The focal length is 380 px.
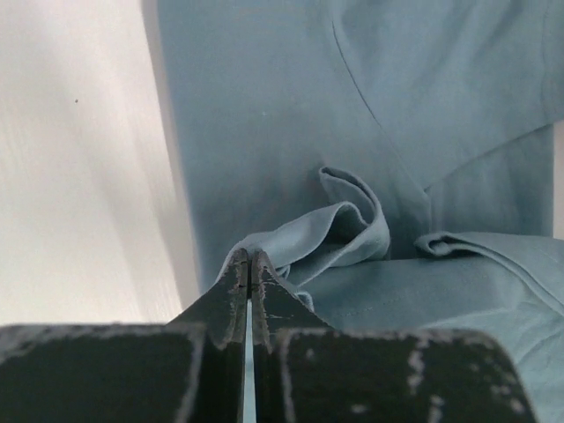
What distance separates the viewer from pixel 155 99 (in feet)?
0.686

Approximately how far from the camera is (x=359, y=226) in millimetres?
208

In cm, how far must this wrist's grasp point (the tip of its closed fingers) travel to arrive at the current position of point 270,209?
8.0

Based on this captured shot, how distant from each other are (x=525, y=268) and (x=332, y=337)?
0.219 meters

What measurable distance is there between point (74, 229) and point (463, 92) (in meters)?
0.251

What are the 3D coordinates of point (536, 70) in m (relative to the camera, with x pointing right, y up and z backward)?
(0.164, 0.091, -0.255)

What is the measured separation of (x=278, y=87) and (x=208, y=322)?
17.1 cm

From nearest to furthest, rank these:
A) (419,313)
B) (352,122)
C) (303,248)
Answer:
(303,248) → (419,313) → (352,122)

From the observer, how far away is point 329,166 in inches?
8.94

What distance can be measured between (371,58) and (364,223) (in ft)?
0.331

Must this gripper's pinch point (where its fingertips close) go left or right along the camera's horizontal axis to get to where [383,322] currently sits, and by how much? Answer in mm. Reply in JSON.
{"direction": "right", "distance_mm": 65}

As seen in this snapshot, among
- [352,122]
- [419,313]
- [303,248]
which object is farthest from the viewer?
[352,122]

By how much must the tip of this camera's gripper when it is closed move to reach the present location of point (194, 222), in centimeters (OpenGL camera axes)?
(-4.0, 1.3, -7.1)

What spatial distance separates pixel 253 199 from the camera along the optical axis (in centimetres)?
22.4

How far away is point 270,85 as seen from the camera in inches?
8.64

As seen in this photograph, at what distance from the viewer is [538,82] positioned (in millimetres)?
256

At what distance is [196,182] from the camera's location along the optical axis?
0.216 m

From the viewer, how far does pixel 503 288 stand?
0.701 feet

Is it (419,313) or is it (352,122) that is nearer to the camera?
(419,313)

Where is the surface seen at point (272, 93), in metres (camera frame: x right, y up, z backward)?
(-0.006, 0.068, -0.220)

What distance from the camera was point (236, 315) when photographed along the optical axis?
0.083 m

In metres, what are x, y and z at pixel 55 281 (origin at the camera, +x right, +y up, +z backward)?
(-0.130, -0.040, -0.208)

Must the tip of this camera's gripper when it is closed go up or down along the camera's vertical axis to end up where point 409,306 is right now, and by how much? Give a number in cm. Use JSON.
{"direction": "down", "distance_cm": 3.2}

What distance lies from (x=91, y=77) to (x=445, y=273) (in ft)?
0.739

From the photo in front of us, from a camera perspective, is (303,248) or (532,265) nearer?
(303,248)

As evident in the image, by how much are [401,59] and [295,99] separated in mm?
70
